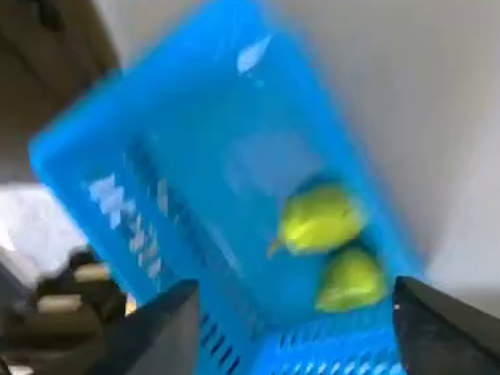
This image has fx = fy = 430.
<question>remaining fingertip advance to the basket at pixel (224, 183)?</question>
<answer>Around 4.5 inches to go.</answer>
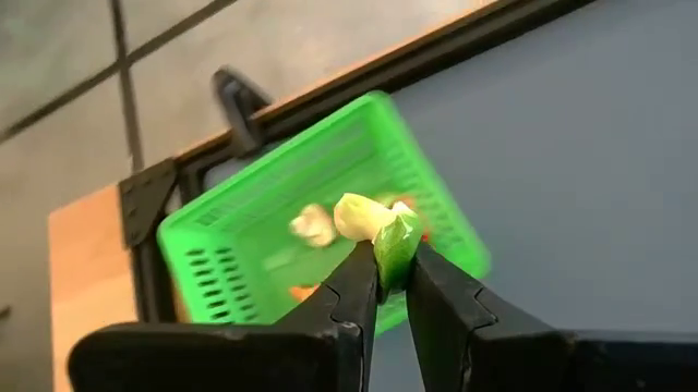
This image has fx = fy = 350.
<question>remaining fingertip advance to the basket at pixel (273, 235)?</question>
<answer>Around 5.3 inches to go.</answer>
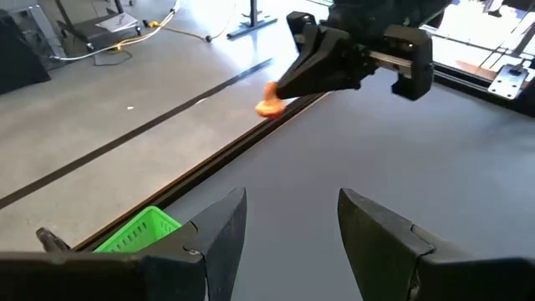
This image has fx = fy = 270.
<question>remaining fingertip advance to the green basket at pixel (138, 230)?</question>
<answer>Around 6.8 inches to go.</answer>
